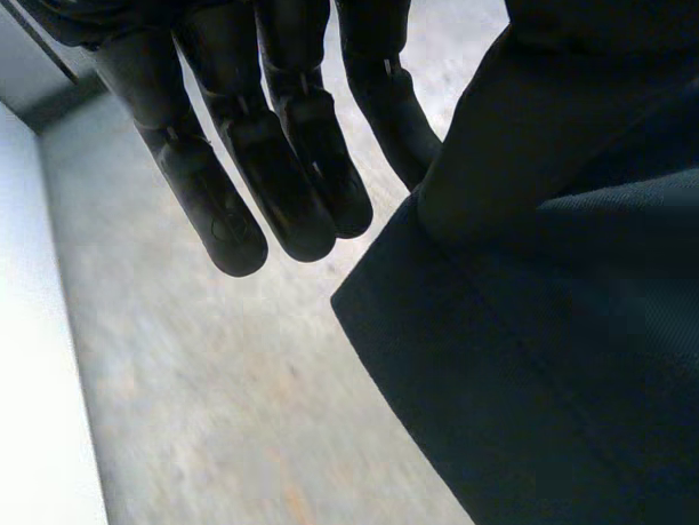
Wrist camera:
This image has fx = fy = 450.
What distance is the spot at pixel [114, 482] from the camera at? 58.8cm
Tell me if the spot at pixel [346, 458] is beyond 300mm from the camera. Yes
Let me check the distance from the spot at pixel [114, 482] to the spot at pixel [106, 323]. 25.4cm
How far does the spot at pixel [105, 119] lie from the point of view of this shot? 104.4cm
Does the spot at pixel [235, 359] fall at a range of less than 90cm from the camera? Yes
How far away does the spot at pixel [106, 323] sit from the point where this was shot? 73.1cm
